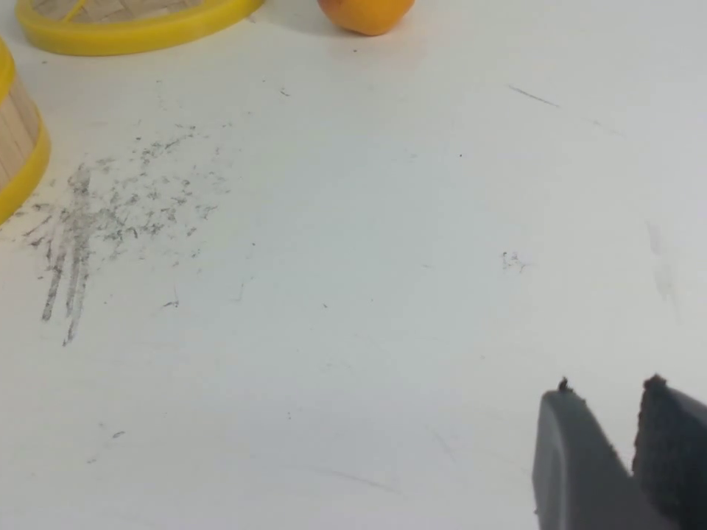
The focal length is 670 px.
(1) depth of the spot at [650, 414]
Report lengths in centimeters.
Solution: ~10.3 centimeters
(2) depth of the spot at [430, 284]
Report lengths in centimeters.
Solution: ~31.4 centimeters
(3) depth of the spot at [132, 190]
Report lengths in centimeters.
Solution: ~39.5 centimeters
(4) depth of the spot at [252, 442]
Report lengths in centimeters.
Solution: ~26.0 centimeters
